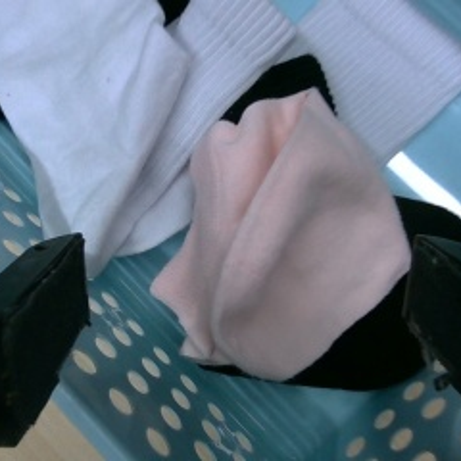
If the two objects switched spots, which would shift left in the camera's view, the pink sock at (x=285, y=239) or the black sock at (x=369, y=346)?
The black sock.
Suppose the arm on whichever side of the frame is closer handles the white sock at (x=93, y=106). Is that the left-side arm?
Yes.
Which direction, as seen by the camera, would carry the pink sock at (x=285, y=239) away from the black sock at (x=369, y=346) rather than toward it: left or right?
Left.
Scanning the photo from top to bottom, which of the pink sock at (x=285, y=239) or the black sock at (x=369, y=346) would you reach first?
The pink sock.
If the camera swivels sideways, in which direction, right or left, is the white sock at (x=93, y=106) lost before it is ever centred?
Right.
